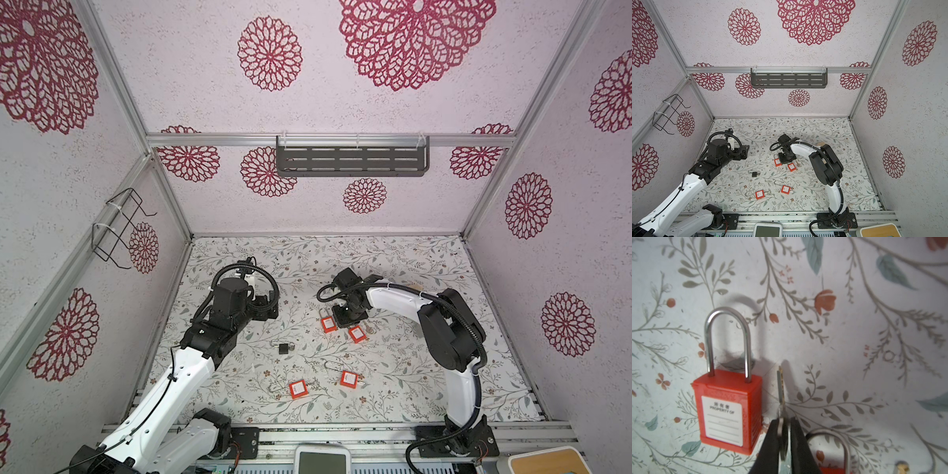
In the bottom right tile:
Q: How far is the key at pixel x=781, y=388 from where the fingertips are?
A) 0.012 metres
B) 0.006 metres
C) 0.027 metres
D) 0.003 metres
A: C
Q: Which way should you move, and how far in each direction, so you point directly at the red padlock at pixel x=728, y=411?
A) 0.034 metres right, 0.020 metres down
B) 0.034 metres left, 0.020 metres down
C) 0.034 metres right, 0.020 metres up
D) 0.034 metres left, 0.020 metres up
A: D
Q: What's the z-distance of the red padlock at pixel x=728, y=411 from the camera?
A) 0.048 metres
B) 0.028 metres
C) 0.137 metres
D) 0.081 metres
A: D
